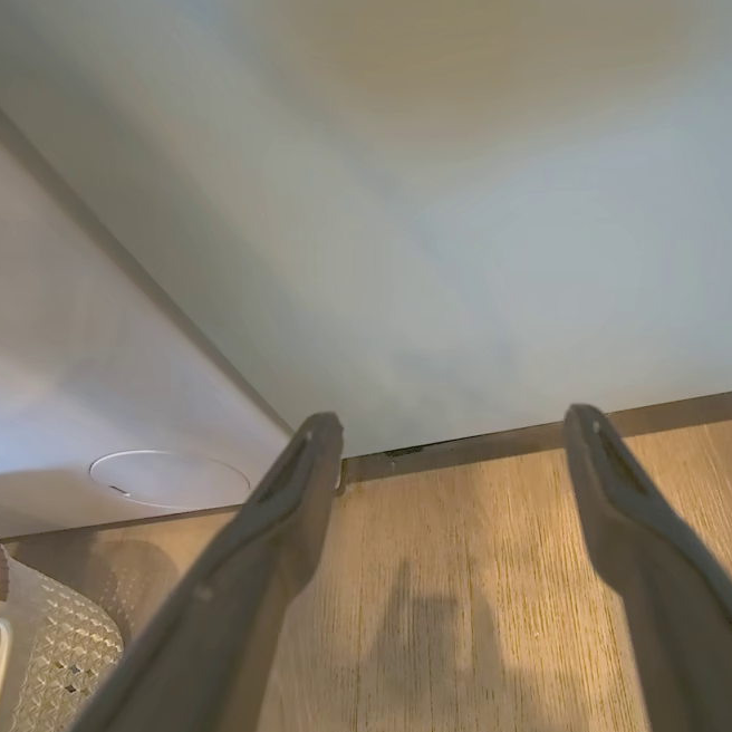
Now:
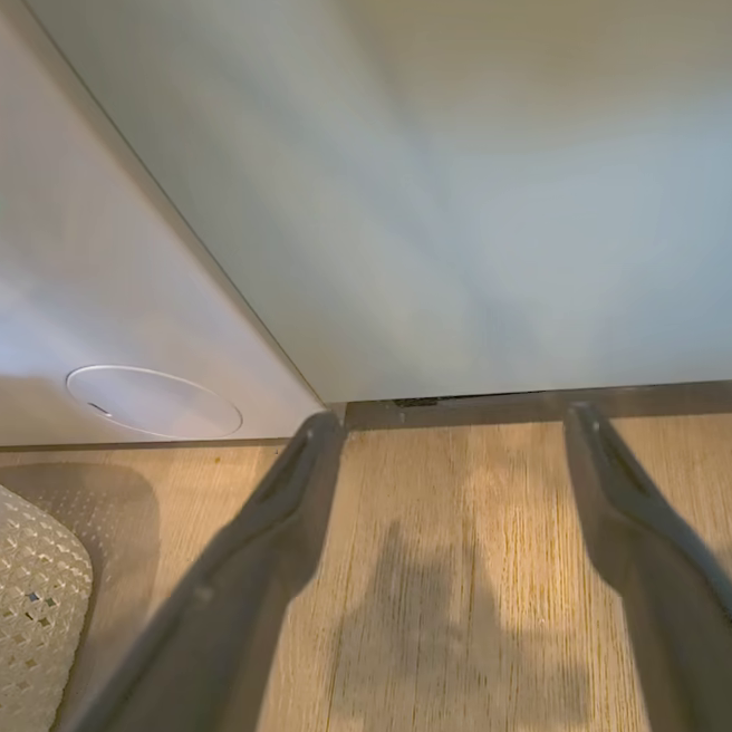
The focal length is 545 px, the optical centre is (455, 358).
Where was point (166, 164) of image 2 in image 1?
[183, 288]
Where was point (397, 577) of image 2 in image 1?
[404, 611]
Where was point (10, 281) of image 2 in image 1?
[47, 389]
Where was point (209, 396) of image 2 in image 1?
[220, 467]
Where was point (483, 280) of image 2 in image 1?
[446, 346]
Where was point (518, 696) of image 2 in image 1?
[522, 704]
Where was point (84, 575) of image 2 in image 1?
[116, 645]
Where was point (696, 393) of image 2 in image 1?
[650, 414]
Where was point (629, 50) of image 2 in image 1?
[527, 178]
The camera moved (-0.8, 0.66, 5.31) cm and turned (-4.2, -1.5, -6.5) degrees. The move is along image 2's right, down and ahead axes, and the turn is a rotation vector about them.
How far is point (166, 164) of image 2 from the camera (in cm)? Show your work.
Match in image 1: (183, 288)
Lens distortion: small
Without the rotation = (183, 288) rotated by (4.2, 1.5, 6.5) degrees = (209, 218)
Parallax in y = 218 - 164 = 54 px
Pixels from centre = 218 - 358 = -140 px
Depth = (focal length · move down - pixels from centre · move ahead) / parallax = (545 · 0.66 - (-140) · 5.31) / 54 = (359.7 - (-743.4)) / 54 = 1103.1 / 54 = 20.4 cm
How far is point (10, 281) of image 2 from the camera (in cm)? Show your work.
Match in image 1: (47, 389)
Lens distortion: too large to triangulate
Depth by eye ≈ 25.6 cm
